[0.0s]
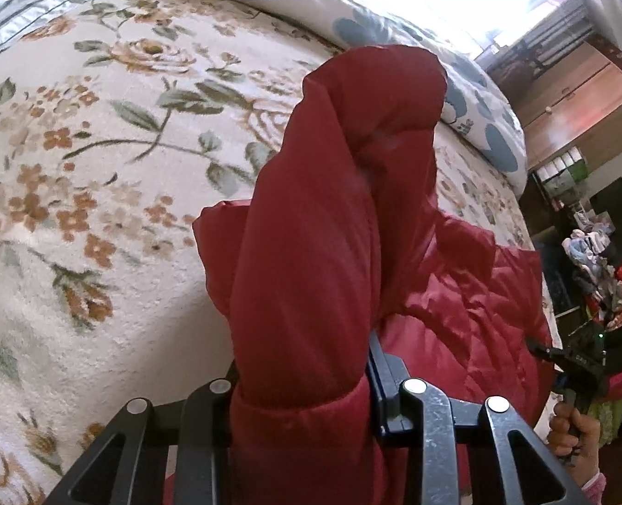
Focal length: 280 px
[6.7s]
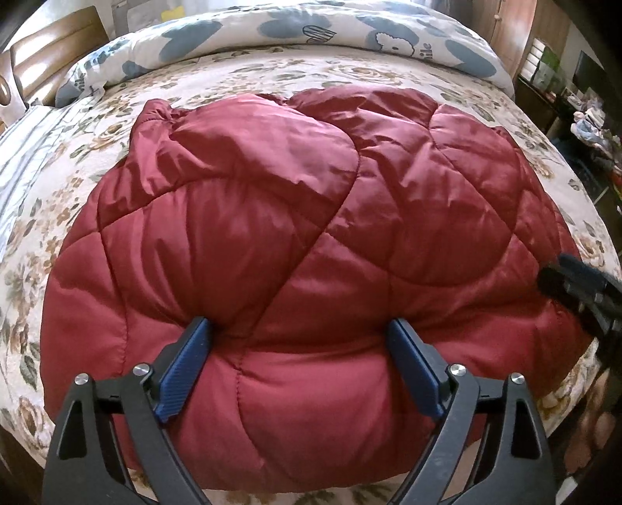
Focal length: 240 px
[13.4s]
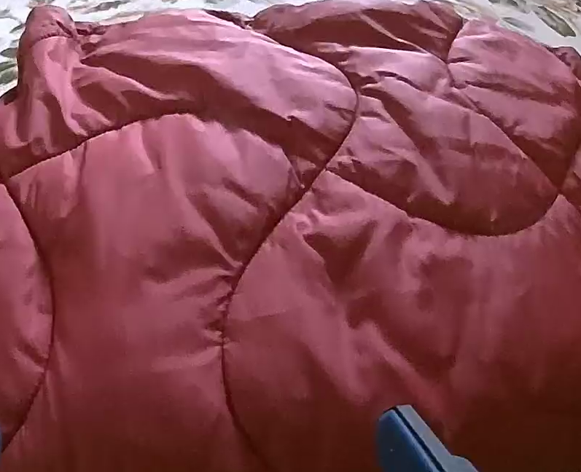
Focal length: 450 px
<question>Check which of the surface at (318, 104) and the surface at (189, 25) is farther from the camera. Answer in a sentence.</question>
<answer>The surface at (189, 25) is more distant.</answer>
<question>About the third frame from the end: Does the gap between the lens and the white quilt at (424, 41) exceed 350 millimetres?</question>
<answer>Yes</answer>
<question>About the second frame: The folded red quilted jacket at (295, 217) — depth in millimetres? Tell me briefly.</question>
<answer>Estimated at 110 millimetres.</answer>
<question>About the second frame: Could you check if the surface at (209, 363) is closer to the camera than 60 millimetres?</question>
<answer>No</answer>
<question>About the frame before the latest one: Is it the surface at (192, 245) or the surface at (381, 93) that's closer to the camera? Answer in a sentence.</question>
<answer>The surface at (192, 245) is nearer the lens.</answer>
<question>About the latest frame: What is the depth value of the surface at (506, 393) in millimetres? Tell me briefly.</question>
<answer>Roughly 143 millimetres from the viewpoint.</answer>
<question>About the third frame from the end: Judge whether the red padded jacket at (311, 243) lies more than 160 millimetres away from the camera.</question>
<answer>No</answer>
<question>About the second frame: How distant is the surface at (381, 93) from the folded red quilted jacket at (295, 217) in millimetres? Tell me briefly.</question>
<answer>Roughly 153 millimetres.</answer>
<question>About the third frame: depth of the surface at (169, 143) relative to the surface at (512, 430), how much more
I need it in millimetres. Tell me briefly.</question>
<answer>40 millimetres behind.</answer>
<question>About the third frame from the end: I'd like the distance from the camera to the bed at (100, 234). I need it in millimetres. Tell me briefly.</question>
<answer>Maybe 188 millimetres.</answer>
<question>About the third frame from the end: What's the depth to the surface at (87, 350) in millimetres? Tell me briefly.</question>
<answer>Around 146 millimetres.</answer>
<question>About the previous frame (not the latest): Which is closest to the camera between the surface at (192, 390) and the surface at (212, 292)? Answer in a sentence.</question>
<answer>The surface at (192, 390) sits closer.</answer>
